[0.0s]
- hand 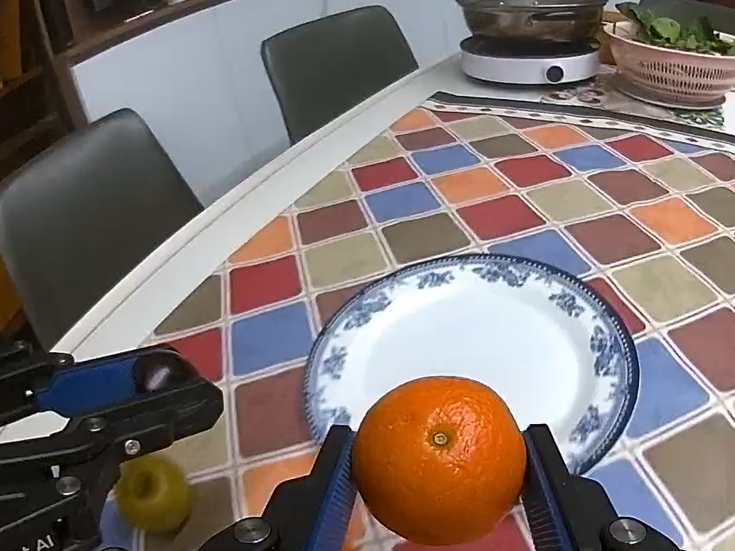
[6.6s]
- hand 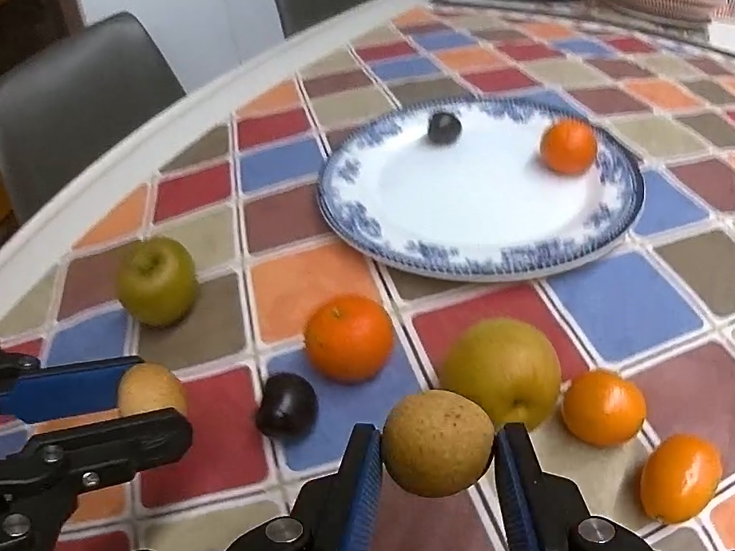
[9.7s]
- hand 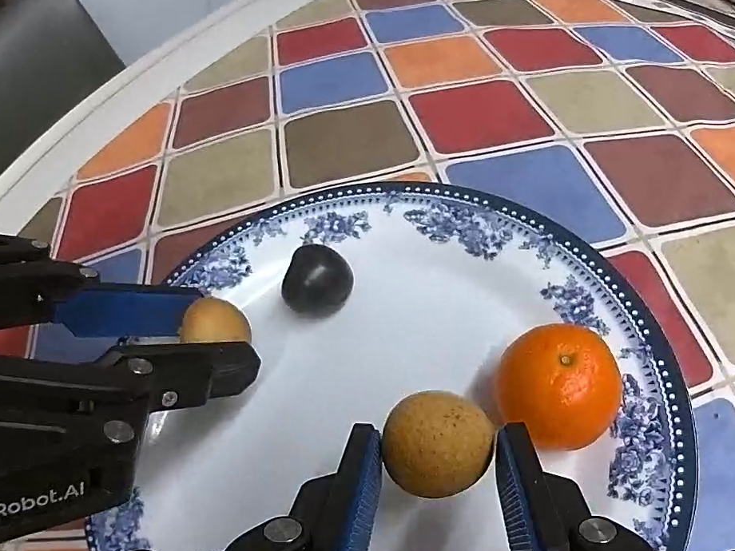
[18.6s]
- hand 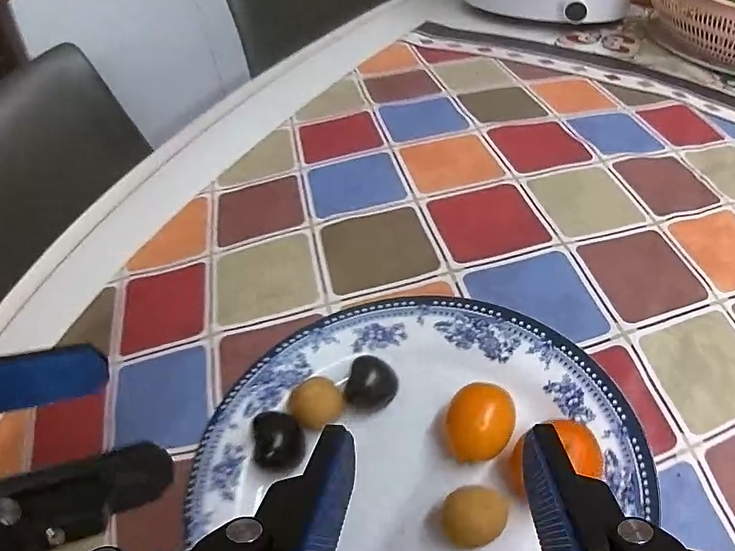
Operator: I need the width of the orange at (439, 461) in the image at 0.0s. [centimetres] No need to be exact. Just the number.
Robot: 4
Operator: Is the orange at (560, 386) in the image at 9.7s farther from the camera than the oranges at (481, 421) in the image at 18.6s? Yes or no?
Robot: no
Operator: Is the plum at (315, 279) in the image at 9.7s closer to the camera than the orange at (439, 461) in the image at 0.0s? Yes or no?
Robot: no
